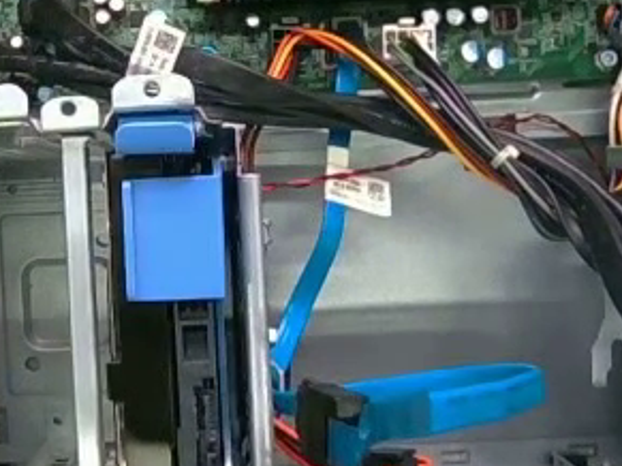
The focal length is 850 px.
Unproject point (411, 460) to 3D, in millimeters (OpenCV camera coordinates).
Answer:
(21, 50, 193)

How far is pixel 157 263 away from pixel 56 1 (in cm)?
12.2

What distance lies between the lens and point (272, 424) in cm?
19.7

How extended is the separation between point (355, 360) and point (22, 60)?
175 millimetres

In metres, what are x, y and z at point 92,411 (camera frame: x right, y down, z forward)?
(-0.047, 0.039, 0.180)

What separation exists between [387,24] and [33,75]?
131mm

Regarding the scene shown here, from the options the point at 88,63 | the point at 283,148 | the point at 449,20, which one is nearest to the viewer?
the point at 88,63

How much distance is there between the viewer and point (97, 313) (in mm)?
182

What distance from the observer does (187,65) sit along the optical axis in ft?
0.81

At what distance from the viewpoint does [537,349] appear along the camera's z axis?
0.35 m

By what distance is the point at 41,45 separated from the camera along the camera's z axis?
304 millimetres

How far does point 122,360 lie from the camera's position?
0.599 ft

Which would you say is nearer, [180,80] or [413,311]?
[180,80]

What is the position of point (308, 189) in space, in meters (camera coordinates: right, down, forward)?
(-0.002, -0.017, 0.340)

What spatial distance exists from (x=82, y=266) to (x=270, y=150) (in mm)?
166

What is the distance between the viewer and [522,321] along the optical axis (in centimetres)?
35.2

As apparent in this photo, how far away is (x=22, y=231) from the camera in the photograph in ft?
1.06

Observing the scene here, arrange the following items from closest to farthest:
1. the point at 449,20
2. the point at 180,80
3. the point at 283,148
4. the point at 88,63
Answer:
the point at 180,80
the point at 88,63
the point at 449,20
the point at 283,148

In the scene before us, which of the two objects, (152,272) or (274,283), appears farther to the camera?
(274,283)

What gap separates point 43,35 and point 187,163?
109 millimetres

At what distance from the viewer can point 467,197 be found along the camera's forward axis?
34.8cm

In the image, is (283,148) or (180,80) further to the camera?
(283,148)

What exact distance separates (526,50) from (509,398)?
172mm
